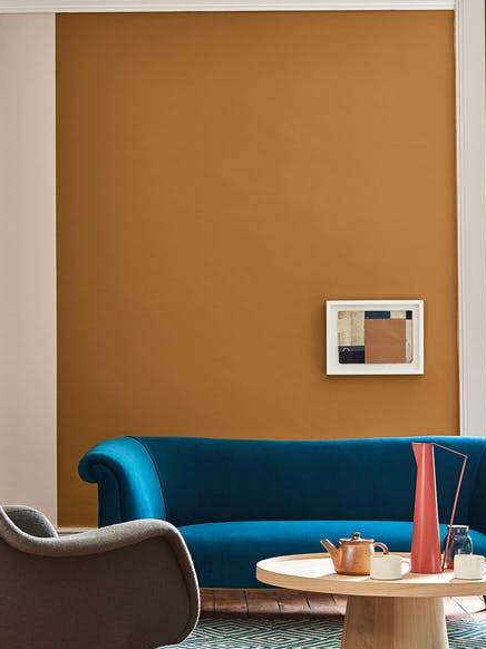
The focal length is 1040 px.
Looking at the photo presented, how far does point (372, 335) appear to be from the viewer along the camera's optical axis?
17.4ft

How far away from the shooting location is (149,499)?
4.42 m

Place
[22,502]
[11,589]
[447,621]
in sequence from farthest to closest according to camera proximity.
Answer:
[22,502] → [447,621] → [11,589]

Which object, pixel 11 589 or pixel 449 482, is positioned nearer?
pixel 11 589

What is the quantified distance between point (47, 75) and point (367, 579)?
10.5 feet

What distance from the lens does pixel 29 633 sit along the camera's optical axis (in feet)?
8.09

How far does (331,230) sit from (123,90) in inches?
51.0

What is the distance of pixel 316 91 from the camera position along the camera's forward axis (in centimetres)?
535

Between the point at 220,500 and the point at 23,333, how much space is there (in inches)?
54.1

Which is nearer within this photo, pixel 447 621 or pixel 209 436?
pixel 447 621

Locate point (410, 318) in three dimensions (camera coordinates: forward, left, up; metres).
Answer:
(5.31, -0.85, 0.03)

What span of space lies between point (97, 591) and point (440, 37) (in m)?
3.79

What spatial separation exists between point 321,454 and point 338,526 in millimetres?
504

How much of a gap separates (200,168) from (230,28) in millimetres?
748

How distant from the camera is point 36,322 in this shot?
5304 millimetres

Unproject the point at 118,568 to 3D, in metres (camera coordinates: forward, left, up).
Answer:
(2.61, 0.31, -0.61)

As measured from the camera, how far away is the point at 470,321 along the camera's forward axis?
532cm

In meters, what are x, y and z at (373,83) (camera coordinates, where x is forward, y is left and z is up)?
(5.36, -0.68, 1.25)

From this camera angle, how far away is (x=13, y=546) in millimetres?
2441

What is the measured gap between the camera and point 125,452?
4.41m

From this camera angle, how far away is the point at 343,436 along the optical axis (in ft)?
17.4

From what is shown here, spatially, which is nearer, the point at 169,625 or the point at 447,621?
the point at 169,625

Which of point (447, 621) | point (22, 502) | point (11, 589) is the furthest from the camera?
point (22, 502)
